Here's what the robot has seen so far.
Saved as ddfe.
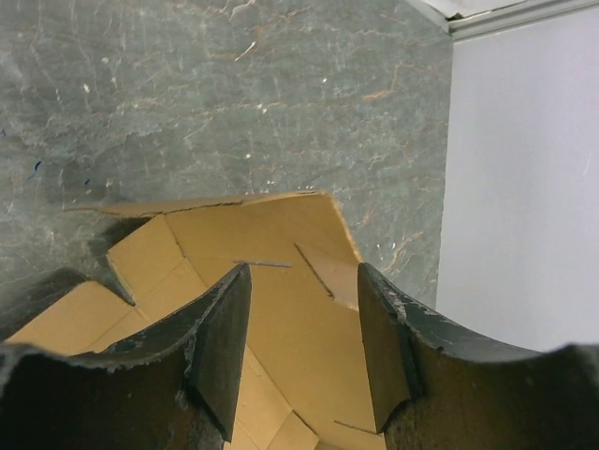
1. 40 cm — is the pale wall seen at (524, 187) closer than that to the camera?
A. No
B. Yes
A. No
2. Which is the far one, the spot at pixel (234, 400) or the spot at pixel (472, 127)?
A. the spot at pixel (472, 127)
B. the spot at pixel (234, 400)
A. the spot at pixel (472, 127)
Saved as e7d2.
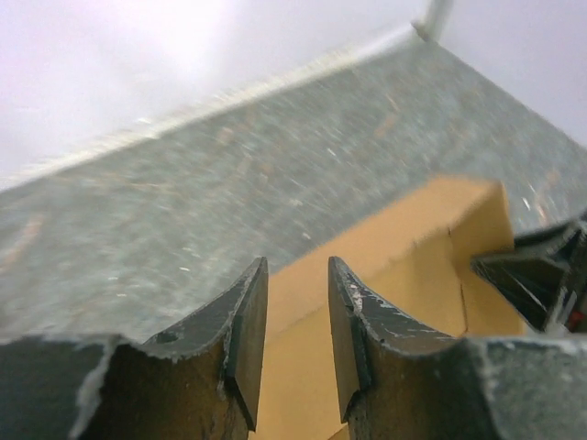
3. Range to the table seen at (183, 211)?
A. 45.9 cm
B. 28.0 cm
A. 45.9 cm
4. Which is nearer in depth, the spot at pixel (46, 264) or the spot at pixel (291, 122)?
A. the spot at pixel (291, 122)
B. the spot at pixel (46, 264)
B. the spot at pixel (46, 264)
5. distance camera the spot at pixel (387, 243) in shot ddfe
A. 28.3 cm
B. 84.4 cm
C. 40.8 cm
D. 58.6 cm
D. 58.6 cm
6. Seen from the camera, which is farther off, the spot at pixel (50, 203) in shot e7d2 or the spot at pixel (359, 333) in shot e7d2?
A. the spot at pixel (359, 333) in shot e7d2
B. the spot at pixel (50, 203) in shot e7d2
B. the spot at pixel (50, 203) in shot e7d2
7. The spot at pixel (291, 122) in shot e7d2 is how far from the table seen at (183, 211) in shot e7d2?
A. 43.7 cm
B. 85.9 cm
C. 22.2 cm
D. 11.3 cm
C. 22.2 cm
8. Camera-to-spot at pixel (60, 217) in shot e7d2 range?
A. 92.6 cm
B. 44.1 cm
B. 44.1 cm
